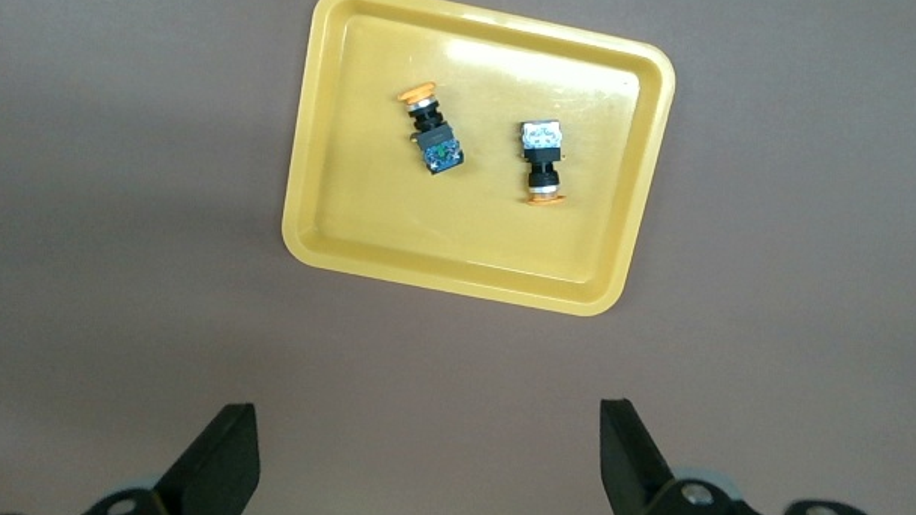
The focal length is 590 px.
(1) How far to the side of the end effector does the yellow tray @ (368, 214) lie, in cm?
Solution: left by 8.3
(2) How far must I push the gripper forward so the fingertips line up with the yellow tray, in cm? Number only.
Solution: 41.5
